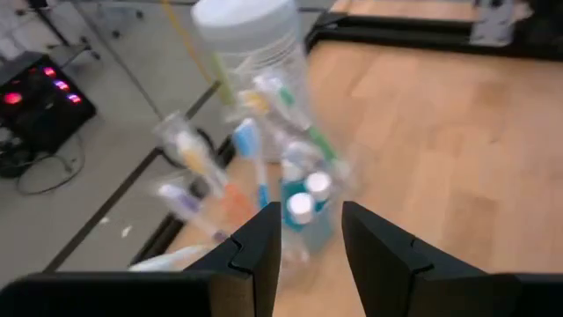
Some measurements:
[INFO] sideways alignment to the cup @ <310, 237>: 1.7 cm right
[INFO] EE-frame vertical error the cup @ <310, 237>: 12.2 cm down
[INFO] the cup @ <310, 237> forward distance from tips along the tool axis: 15.8 cm
